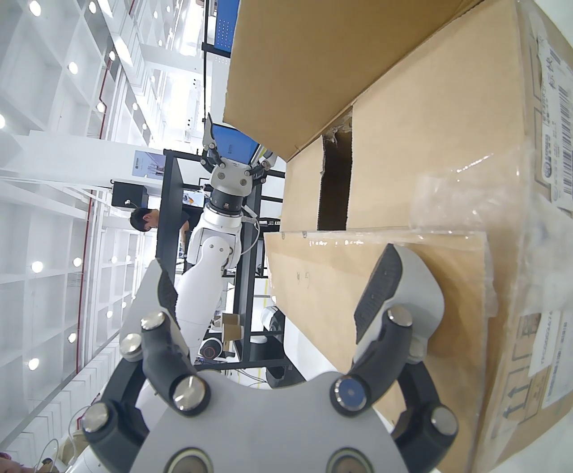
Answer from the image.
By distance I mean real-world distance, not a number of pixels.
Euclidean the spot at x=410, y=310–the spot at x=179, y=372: 0.08 meters.
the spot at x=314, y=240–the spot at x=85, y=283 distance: 5.54 meters.
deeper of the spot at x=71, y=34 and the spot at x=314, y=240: The spot at x=71, y=34.
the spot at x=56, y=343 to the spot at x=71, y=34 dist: 5.13 meters.
